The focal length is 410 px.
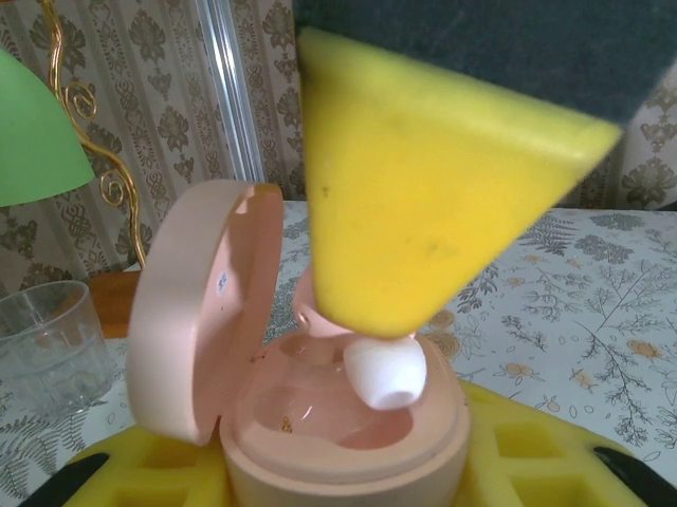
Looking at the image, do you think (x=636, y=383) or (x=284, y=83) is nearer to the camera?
(x=636, y=383)

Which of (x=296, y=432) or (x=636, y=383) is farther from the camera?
(x=636, y=383)

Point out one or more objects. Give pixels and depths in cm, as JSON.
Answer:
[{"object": "pink charging case", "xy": [348, 449], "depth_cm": 5.3}, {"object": "lid", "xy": [202, 306], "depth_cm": 4.7}]

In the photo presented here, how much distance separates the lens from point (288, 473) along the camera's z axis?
0.05m

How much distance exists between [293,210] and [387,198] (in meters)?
0.69

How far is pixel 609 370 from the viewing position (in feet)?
1.03

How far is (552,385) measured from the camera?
12.07 inches

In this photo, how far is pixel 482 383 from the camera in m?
0.32

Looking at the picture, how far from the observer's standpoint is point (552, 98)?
0.04 metres

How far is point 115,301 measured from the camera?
0.47m

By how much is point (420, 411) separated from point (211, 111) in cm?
78.4

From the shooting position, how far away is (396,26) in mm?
40

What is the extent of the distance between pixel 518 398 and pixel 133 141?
59.6cm

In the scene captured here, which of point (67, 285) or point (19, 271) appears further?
point (19, 271)

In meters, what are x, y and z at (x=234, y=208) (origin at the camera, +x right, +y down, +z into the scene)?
(-0.015, -0.006, 0.056)

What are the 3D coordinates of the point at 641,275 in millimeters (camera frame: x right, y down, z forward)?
(309, 22, 421)

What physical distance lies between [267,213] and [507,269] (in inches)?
16.79

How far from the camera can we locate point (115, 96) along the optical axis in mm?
570
